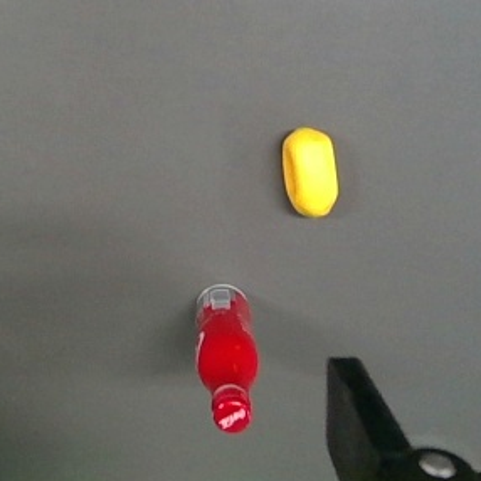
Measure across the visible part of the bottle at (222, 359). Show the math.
Actual span ≈ 4.9 cm
Endpoints: (197, 359), (258, 359)
Span in the image = 258 - 197 = 61 px
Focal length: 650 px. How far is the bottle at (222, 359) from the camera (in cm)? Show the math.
Distance from the camera = focal length * actual span / span in the image = 650 * 4.9 / 61 = 52.2 cm
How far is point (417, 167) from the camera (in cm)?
61.7
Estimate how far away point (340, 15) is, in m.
0.59
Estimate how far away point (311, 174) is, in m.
0.57
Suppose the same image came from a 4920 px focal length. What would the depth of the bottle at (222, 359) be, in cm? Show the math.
Distance from the camera = focal length * actual span / span in the image = 4920 * 4.9 / 61 = 395.2 cm
